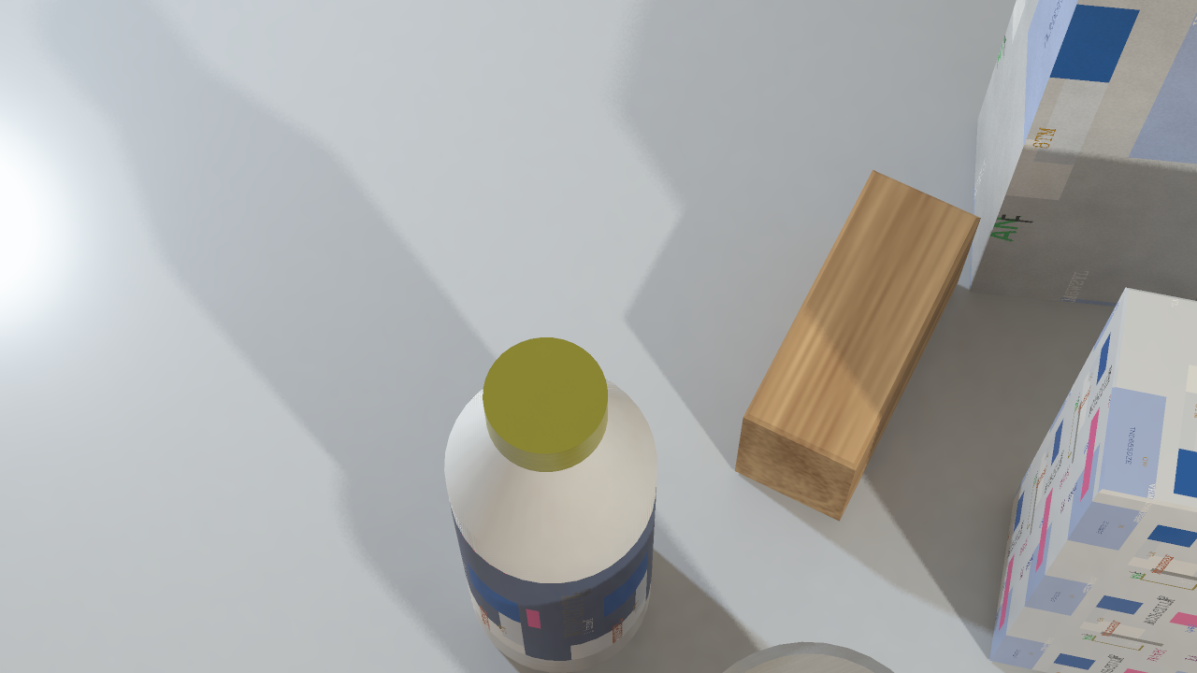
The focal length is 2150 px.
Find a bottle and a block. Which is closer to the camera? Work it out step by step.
Bottle: pixel (554, 507), depth: about 53.3 cm
Block: pixel (855, 345), depth: about 63.8 cm
Compare the depths: 53.3 < 63.8
Closer: bottle
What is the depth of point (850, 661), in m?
0.528
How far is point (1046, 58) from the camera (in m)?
0.578
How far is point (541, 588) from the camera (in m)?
0.567
